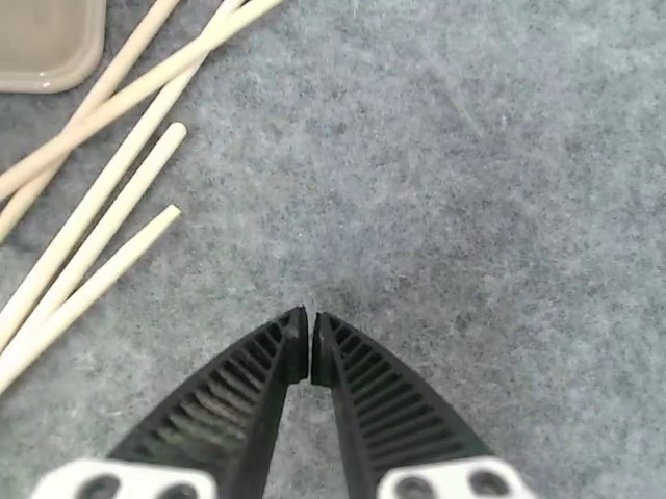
- depth from camera for the surface at column 70, row 111
(Unit: mm) Format: JSON
- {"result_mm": 165}
- I'd like the distance from the camera to the surface at column 489, row 210. (Unit: mm) Format: JSON
- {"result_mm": 170}
- What's the distance from my viewpoint to the surface at column 488, row 327? (Unit: mm) Format: JSON
- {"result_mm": 159}
- What is the depth value of the surface at column 181, row 180? (Unit: mm) Format: JSON
- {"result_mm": 163}
- I need to know: is the surface at column 40, row 304 over 300 mm from the camera? Format: JSON
- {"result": false}
- For my depth test, please say which of the surface at column 96, row 35 and the surface at column 427, row 452 is the farther object. Format: JSON
- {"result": "surface at column 96, row 35"}
- How much is the distance from the surface at column 96, row 35 to the surface at column 70, row 111? (Unit: mm) Format: JSON
- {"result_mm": 30}
